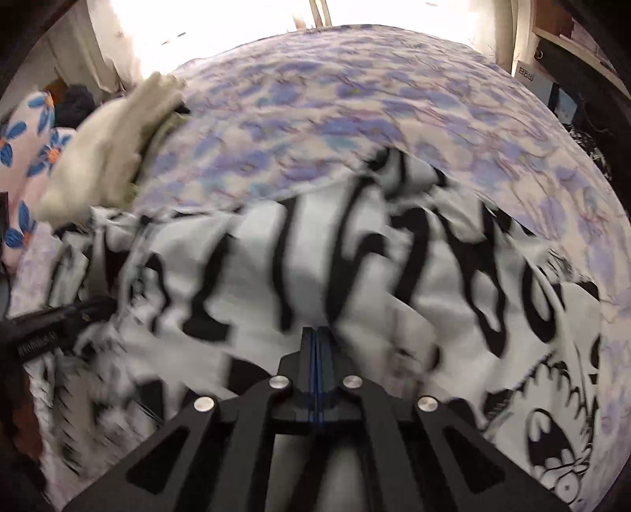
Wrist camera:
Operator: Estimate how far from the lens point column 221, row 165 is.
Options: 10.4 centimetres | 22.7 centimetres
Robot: 22.7 centimetres
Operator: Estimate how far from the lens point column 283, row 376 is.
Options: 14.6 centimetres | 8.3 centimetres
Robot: 8.3 centimetres
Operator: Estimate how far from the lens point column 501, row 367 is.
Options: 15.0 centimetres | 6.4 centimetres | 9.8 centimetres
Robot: 9.8 centimetres
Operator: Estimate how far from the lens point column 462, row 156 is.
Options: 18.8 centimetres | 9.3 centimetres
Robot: 18.8 centimetres
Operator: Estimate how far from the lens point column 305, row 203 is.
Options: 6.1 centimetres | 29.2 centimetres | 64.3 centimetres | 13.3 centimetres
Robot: 13.3 centimetres
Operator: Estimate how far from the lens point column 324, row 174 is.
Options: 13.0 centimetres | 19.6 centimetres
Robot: 19.6 centimetres
